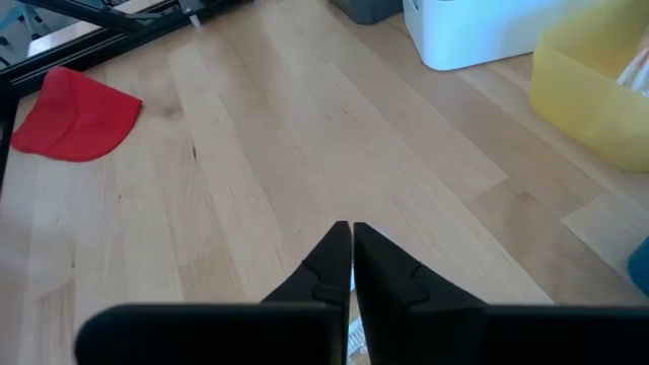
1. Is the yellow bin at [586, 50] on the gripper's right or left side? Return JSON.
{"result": "right"}
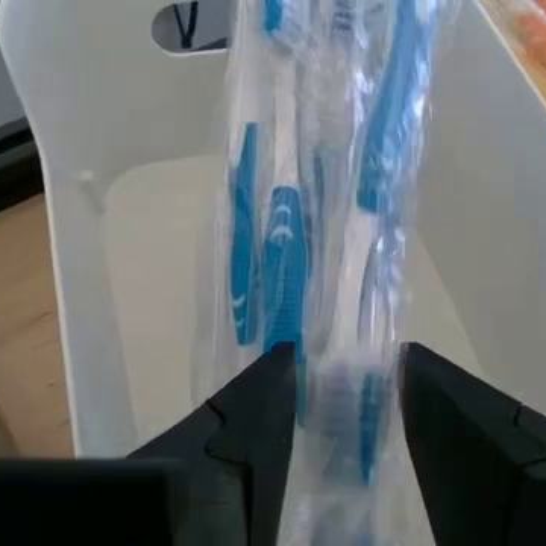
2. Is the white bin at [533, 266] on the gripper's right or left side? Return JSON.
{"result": "right"}
